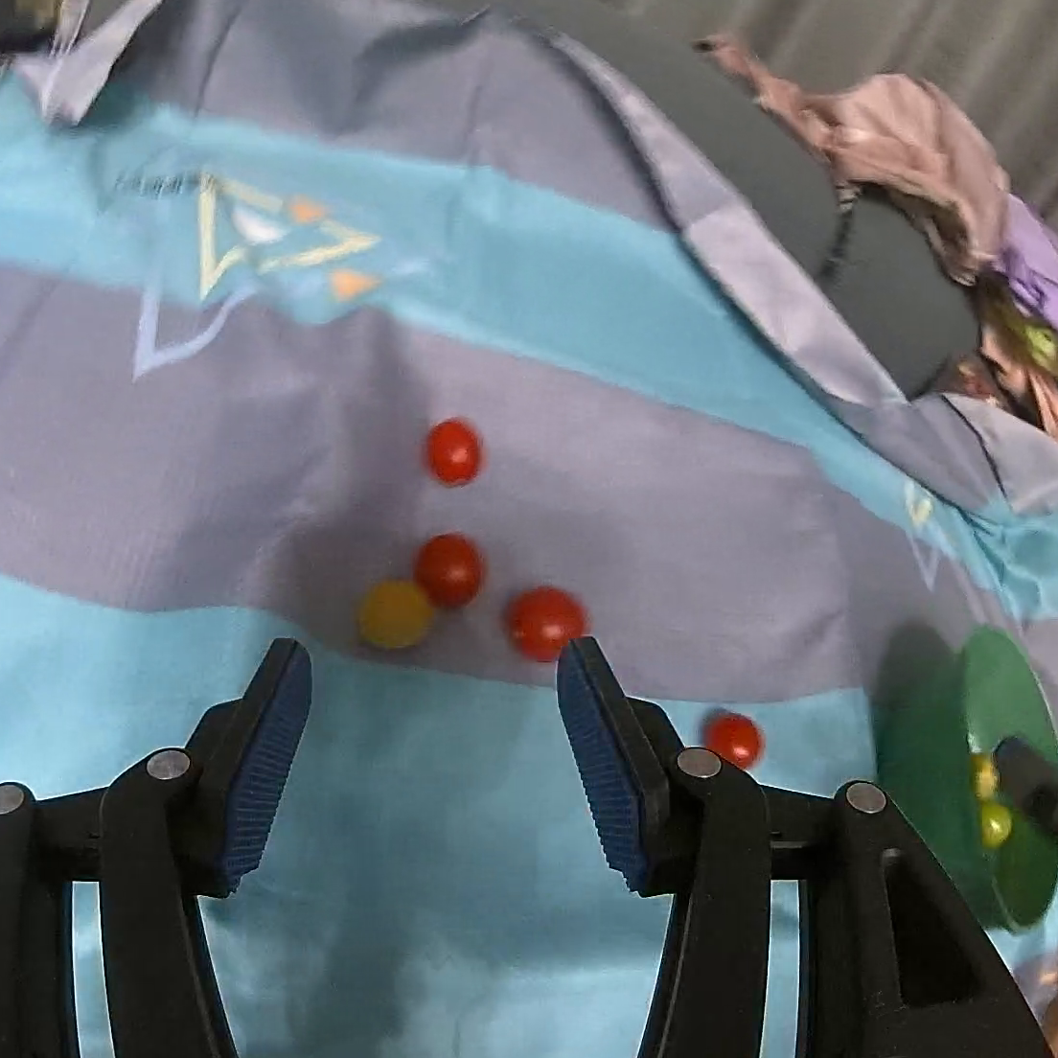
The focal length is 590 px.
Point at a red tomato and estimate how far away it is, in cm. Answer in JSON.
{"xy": [543, 617], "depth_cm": 22.2}
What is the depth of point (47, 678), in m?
0.164
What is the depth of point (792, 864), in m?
0.060
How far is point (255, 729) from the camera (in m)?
0.084
